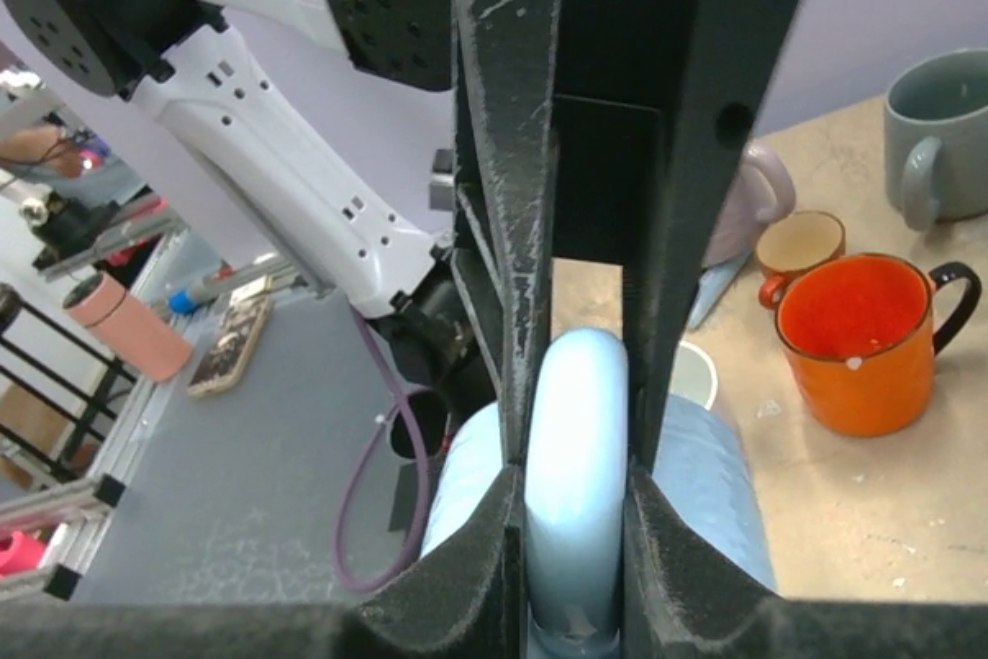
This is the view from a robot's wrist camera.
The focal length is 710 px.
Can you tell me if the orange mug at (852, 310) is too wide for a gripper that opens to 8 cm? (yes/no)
yes

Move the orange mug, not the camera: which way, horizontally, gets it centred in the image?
left

